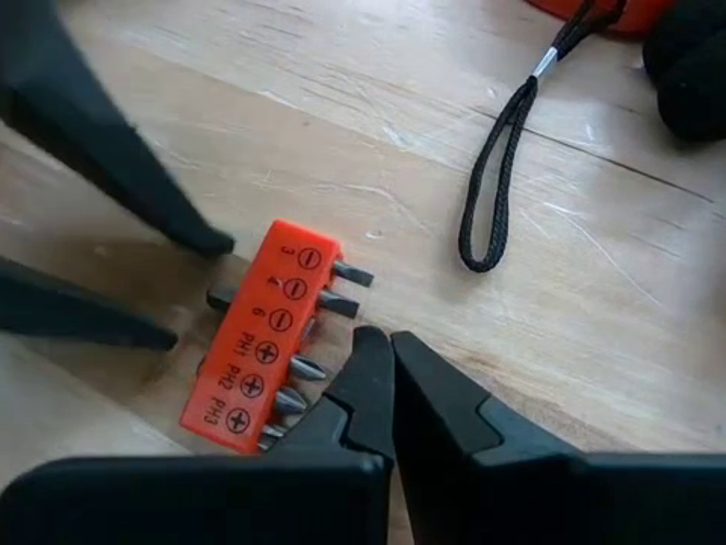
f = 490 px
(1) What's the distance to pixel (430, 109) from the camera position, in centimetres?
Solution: ~13.1 cm
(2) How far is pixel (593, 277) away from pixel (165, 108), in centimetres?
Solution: ~12.4 cm
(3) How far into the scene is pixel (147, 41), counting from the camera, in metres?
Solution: ~0.149 m
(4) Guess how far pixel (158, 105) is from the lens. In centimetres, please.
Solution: ~14.1 cm
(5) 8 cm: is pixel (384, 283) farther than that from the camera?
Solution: Yep
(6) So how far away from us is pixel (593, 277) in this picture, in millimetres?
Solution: ~113 mm
